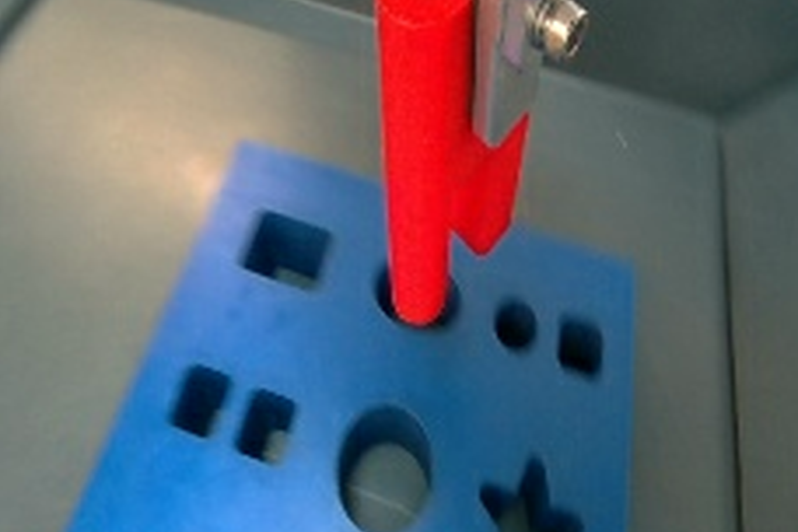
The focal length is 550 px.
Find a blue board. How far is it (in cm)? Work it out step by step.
Pixel: (278, 358)
Edge pixels: (131, 390), (631, 390)
Span in pixels = 631 - 131 = 500 px
Real span ≈ 23.5 cm
Distance = focal length * real span / span in pixels = 550 * 23.5 / 500 = 25.9 cm
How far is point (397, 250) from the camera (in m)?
0.170
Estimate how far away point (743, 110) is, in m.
0.389
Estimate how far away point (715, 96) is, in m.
0.396
